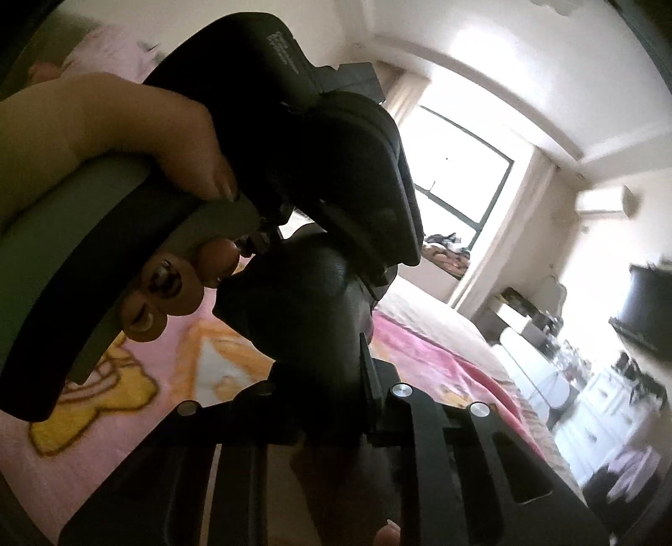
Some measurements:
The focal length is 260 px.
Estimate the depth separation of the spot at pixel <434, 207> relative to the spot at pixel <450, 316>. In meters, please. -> 1.80 meters.
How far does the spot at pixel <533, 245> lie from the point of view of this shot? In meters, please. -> 2.30 meters.
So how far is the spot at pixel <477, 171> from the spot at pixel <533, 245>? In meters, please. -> 1.27 meters.
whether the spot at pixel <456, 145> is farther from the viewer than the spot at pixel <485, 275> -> Yes.
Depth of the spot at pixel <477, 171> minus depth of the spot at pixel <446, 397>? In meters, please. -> 2.43 meters.
